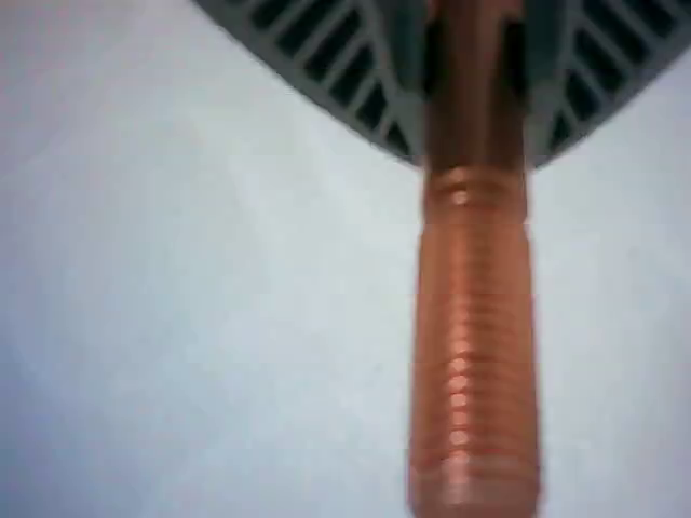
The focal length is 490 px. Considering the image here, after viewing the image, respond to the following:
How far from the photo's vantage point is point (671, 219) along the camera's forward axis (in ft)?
0.783

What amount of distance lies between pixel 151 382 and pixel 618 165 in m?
0.266

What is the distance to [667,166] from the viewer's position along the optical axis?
0.232 meters

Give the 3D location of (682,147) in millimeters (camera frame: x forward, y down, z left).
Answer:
(229, -52, -159)

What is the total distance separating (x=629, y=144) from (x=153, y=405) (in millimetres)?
281

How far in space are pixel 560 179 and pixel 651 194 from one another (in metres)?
0.045

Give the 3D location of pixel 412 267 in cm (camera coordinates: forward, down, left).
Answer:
(25.0, 0.4, -3.5)

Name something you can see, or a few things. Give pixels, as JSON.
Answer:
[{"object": "copper threaded bolt", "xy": [474, 345]}]

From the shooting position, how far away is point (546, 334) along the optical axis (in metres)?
0.256

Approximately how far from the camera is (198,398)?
0.902ft

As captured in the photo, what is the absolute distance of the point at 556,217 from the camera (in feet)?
0.788

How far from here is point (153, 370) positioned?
27.0 cm

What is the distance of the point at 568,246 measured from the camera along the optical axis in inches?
9.62

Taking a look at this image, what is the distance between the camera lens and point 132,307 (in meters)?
0.260
